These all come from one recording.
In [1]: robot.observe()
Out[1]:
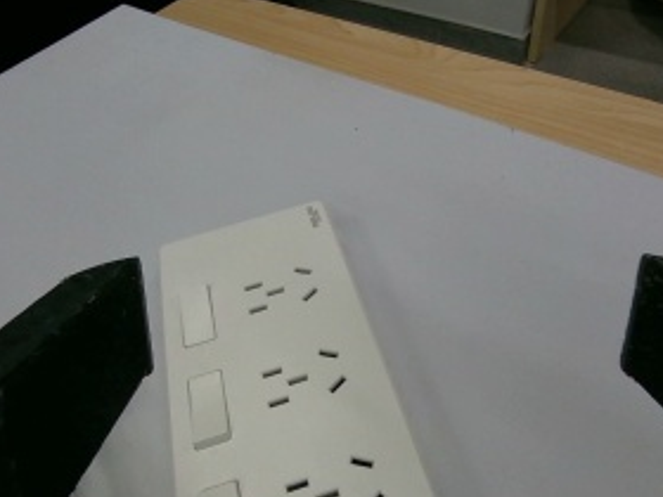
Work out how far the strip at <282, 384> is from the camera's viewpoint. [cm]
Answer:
19.8 cm
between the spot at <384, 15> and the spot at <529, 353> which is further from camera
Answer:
the spot at <384, 15>
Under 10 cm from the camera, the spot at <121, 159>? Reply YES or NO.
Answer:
NO
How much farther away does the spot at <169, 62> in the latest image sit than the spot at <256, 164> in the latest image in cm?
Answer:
9.5 cm
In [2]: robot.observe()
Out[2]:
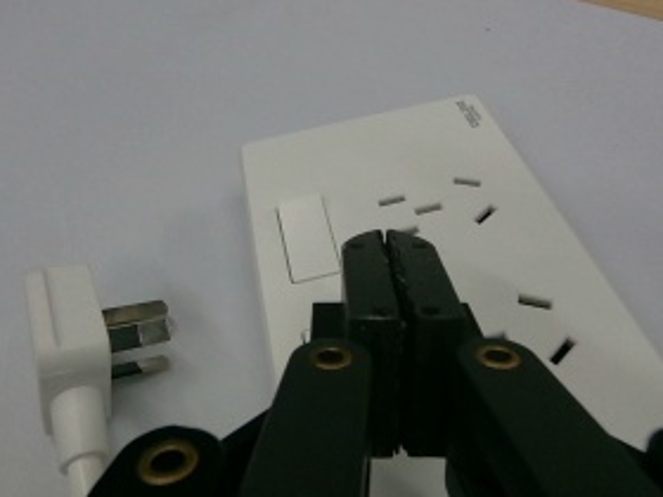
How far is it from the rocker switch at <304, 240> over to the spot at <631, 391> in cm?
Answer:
8.5 cm
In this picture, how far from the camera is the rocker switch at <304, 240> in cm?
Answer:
14.3 cm
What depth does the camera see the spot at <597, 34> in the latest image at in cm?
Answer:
23.5 cm
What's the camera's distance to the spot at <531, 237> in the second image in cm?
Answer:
13.5 cm
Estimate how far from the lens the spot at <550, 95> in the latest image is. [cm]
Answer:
21.1 cm
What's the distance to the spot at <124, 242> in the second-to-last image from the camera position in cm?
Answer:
29.3 cm
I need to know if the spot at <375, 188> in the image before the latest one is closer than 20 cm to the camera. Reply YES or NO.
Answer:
NO
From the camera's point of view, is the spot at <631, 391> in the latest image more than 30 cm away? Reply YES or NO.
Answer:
NO
